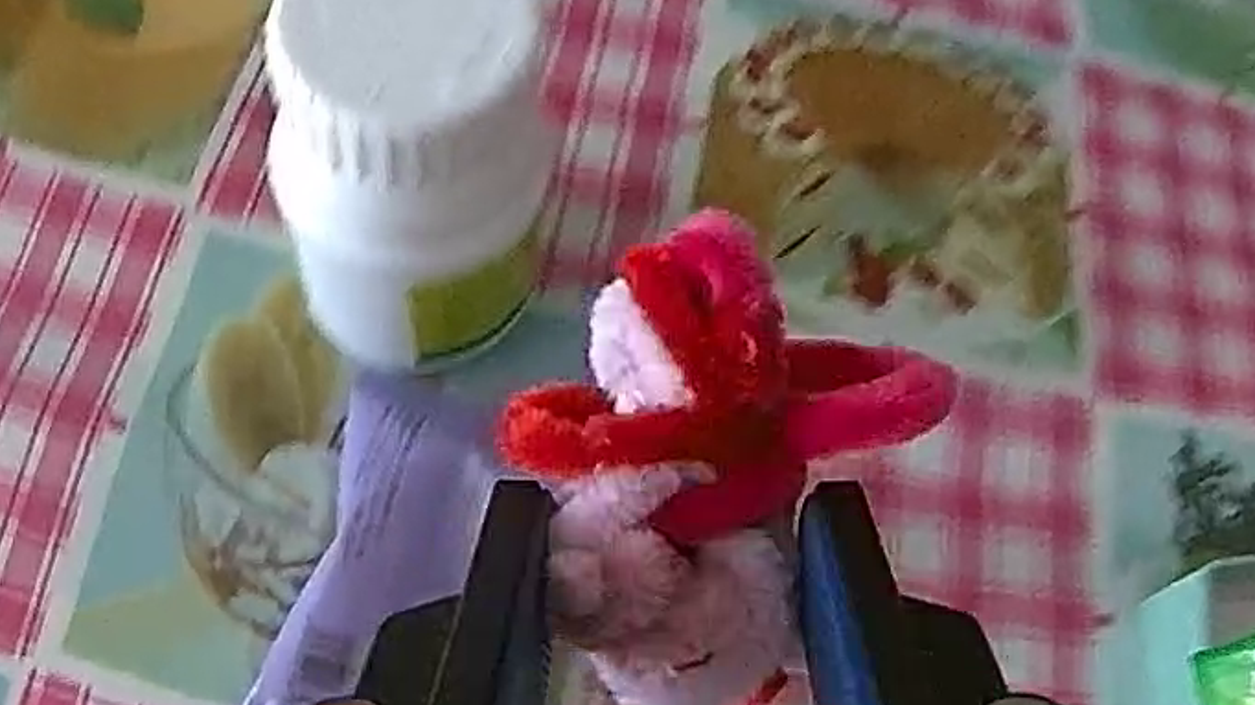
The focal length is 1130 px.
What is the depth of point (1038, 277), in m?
0.312
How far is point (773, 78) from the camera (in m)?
0.334
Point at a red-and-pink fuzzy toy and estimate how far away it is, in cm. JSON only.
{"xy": [674, 461], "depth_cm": 11.6}
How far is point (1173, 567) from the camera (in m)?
0.269
